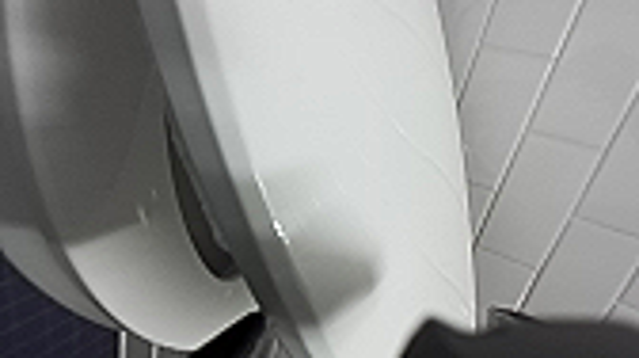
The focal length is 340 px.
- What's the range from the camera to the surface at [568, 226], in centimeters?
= 43.0
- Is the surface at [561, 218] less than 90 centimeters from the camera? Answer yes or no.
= Yes.
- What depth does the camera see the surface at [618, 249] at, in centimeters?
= 41.1
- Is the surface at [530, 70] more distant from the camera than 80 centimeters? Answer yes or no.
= No.
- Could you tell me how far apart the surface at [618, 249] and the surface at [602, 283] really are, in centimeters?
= 4.8
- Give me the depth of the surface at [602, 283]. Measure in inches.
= 16.7
